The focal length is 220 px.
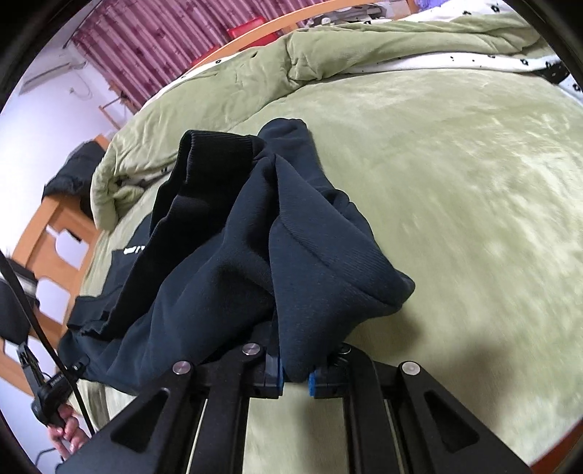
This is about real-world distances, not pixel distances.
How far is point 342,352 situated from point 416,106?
1.083 feet

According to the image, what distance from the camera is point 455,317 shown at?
0.111 m

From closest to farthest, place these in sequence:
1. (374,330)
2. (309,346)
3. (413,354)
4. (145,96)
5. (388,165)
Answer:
1. (309,346)
2. (413,354)
3. (374,330)
4. (388,165)
5. (145,96)

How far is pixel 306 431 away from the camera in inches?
4.36

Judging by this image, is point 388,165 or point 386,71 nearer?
point 388,165

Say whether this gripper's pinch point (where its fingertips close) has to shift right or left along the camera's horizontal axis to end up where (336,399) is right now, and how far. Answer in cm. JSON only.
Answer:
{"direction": "right", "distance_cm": 2.4}

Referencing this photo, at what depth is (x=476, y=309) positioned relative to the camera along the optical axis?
0.105 meters

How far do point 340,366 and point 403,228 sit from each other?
0.408 ft

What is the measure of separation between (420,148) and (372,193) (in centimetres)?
8.3

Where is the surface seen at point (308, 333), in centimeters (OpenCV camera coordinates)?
(0.5, 3.3, 8.2)

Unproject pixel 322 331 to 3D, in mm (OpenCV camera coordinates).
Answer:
(10, 32, 83)

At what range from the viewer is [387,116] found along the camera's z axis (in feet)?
0.831

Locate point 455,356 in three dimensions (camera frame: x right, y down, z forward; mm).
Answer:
(96, 65, 99)

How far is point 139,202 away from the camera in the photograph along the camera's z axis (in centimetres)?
65.1

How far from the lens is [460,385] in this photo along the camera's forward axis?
0.287 feet

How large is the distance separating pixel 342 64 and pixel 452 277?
518 mm

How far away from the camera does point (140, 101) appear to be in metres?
1.597

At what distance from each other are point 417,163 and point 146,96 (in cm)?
268.7

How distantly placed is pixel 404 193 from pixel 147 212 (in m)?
0.600

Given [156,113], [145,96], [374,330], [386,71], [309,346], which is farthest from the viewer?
[145,96]

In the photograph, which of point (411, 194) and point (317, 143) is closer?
point (411, 194)

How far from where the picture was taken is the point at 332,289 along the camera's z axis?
0.292 ft

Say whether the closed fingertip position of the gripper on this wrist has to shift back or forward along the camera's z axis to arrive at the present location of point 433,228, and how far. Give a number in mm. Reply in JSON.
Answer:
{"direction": "forward", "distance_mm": 20}

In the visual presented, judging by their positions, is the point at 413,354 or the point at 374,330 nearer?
the point at 413,354

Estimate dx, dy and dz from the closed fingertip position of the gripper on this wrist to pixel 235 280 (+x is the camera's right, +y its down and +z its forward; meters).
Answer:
(-0.038, -0.017, 0.003)

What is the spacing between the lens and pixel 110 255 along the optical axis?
1.765 feet

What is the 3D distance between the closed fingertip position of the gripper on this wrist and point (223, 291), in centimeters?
4.6
